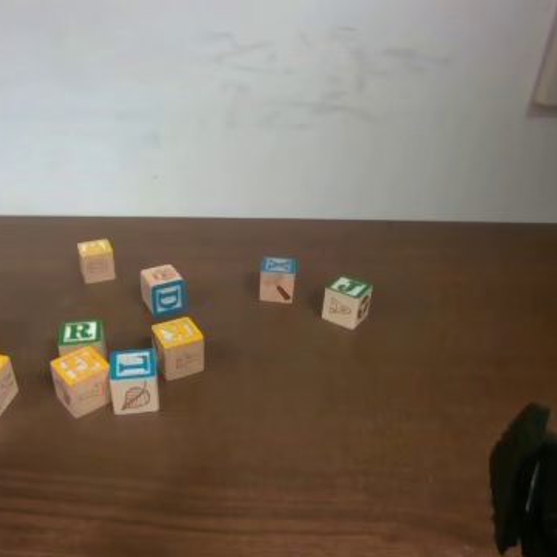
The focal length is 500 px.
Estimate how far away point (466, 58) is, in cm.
54.6
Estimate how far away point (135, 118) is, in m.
0.590
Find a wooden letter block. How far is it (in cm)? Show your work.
Position in the image: (81, 370)
Opposite edges: (71, 353), (95, 409)
Span in the image = sqrt((95 - 71)^2 + (409 - 353)^2) = 61 px
Physical span: about 4.1 cm
Depth = focal length * physical span / span in the image = 500 * 4.1 / 61 = 33.6 cm
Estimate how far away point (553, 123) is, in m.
0.572
